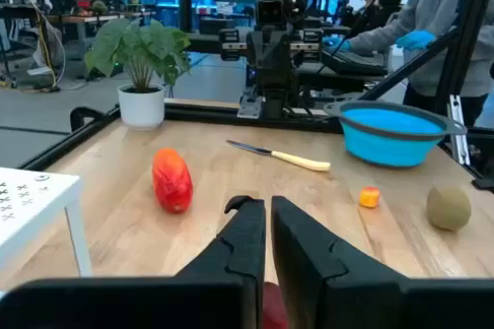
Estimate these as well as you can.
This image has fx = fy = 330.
Question: What's the distance from the claw tips to the large red-orange oval fruit located at x=172, y=180 in millimeters?
Answer: approximately 328 millimeters

Question: How far must the jaws travel forward to reach the level of the small orange ball located at x=368, y=200 in millimeters?
Answer: approximately 314 millimeters

Question: Lateral offset direction of the small orange ball located at x=368, y=200 relative to the TCP: left or right?
Answer: right

